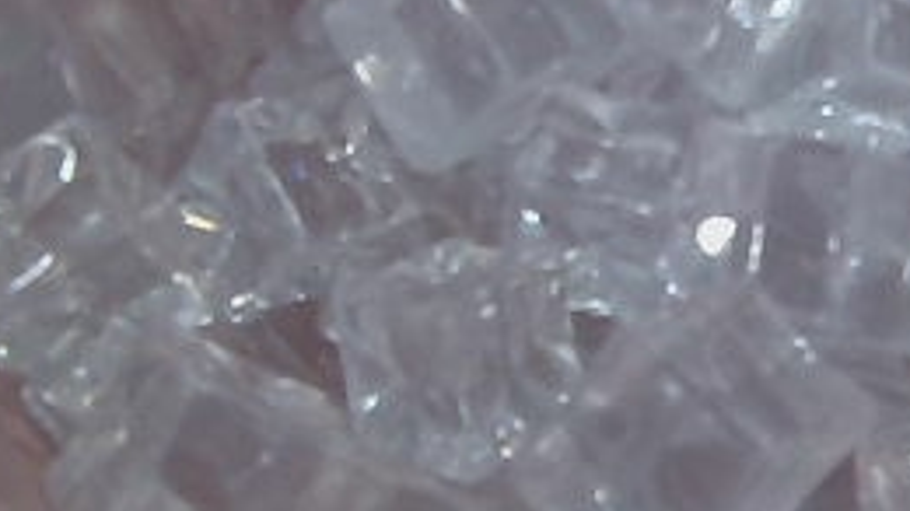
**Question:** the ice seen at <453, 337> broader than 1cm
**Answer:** yep

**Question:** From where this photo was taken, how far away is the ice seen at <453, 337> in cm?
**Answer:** 16cm

